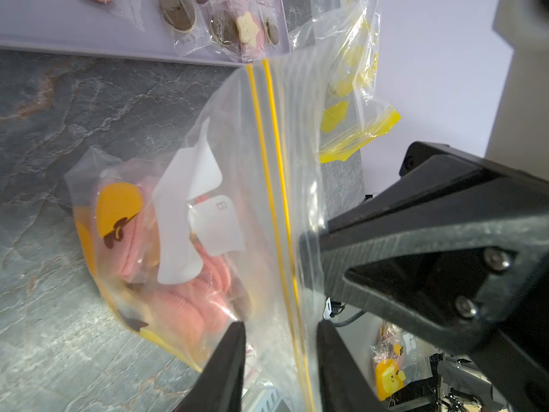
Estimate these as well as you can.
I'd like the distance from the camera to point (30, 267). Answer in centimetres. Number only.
14.9
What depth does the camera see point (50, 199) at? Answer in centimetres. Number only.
15.5
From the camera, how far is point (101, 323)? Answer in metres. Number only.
0.178
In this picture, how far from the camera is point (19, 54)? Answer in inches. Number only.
5.7
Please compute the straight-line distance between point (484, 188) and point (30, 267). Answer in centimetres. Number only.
23.9
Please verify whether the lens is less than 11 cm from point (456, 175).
yes
